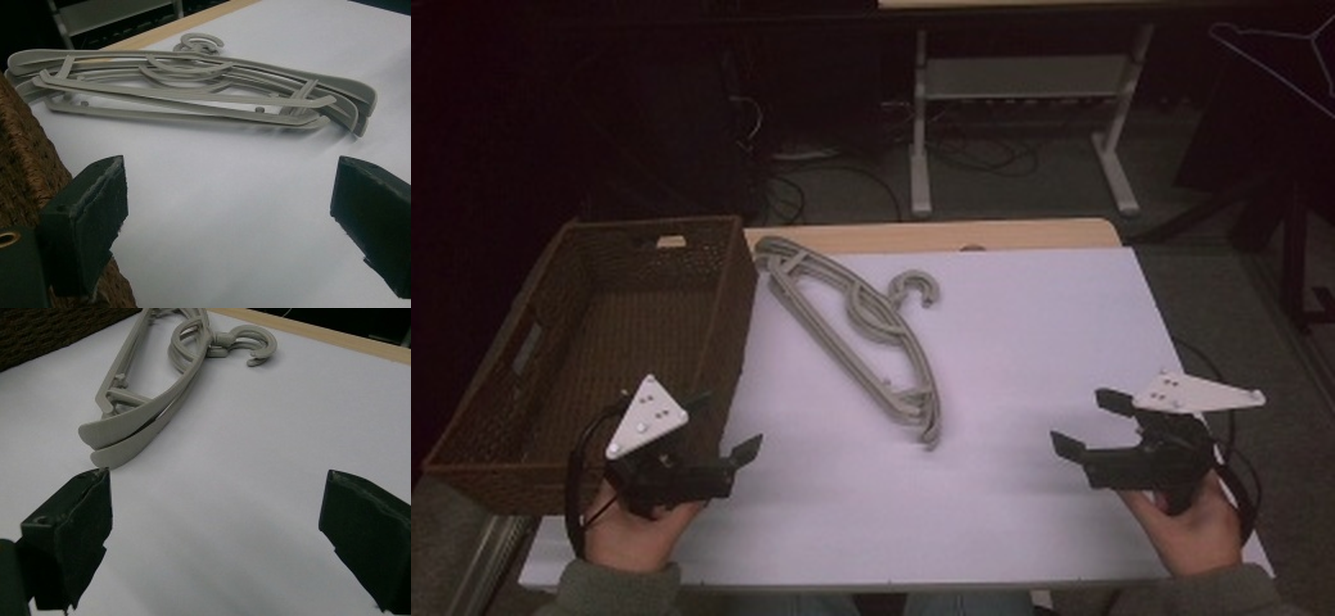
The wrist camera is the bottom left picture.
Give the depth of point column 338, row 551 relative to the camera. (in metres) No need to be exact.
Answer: It's 0.09 metres away.
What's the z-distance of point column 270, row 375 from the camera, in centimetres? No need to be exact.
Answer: Estimated at 35 centimetres.
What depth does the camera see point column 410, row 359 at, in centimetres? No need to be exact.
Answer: That's 38 centimetres.
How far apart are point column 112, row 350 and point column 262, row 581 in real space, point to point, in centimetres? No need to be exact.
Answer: Estimated: 37 centimetres.
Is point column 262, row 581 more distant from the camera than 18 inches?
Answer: No.
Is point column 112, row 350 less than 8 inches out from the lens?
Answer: No.
